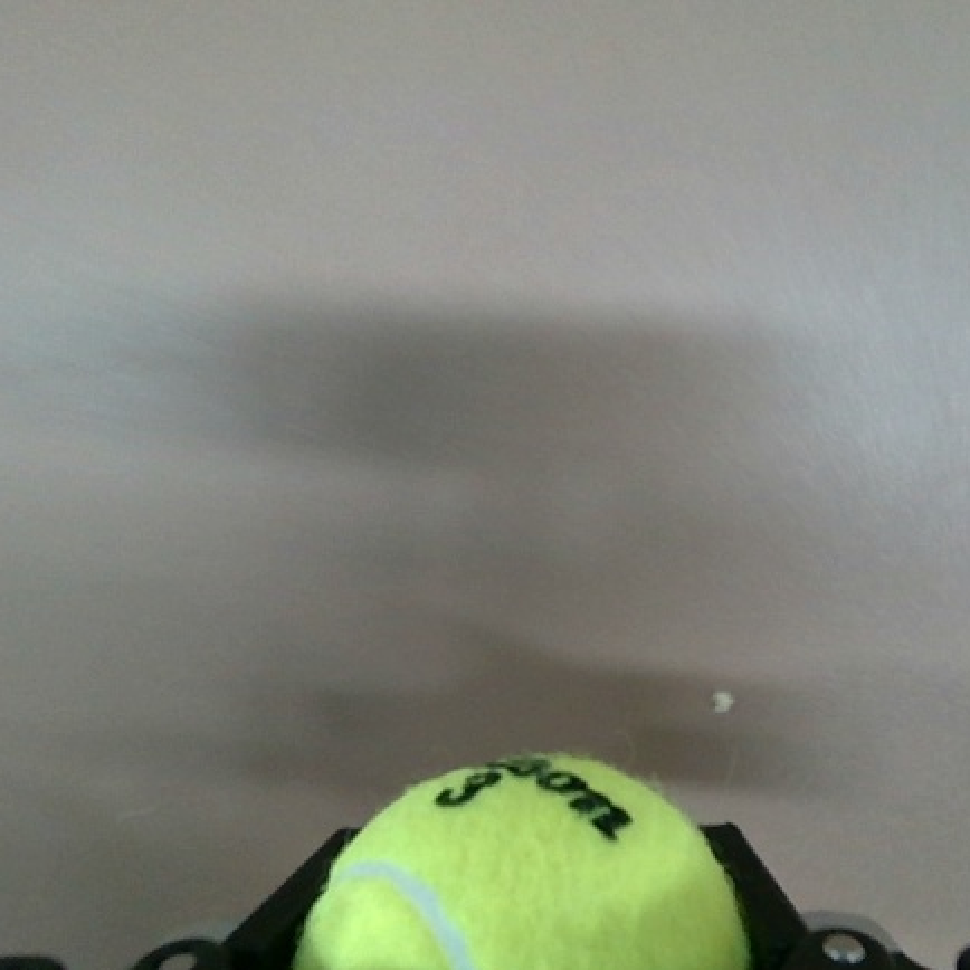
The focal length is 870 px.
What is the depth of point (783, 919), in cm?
11.7
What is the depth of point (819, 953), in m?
0.108
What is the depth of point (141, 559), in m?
0.223
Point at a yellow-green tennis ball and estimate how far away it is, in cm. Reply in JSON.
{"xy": [533, 917], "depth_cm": 10.5}
